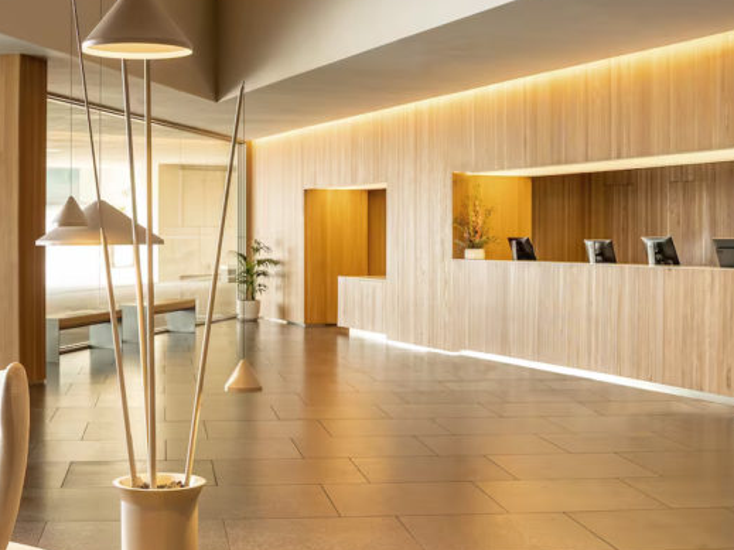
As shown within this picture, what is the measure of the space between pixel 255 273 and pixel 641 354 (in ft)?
25.0

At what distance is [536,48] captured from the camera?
8.70m

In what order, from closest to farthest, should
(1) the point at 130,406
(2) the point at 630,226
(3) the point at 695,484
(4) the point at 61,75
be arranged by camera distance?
1. (3) the point at 695,484
2. (1) the point at 130,406
3. (4) the point at 61,75
4. (2) the point at 630,226

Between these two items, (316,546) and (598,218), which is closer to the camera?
(316,546)

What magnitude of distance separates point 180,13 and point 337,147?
4.05 metres

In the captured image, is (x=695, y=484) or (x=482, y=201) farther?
(x=482, y=201)

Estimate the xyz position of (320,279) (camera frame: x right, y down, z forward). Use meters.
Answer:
(-0.71, 0.06, 15.26)

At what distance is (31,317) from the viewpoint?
29.0ft

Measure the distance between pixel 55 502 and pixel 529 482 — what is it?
8.33 feet

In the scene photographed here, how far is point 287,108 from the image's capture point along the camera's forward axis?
40.7 feet

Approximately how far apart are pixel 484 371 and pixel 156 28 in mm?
7938

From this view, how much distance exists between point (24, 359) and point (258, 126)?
6.34 meters

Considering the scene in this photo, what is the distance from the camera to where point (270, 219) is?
15.9 meters

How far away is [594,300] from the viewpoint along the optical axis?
9.84 meters

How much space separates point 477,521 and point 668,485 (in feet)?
4.44

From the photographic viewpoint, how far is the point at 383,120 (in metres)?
13.2

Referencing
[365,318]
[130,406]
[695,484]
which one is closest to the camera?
[695,484]

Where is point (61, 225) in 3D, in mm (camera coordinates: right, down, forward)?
(-1410, -228, 4624)

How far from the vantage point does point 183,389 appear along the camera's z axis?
29.4 feet

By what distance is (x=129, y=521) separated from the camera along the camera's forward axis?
321cm

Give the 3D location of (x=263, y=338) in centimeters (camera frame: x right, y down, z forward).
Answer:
(-136, 83, 1331)

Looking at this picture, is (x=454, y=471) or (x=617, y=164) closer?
(x=454, y=471)

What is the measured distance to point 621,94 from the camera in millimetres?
9292
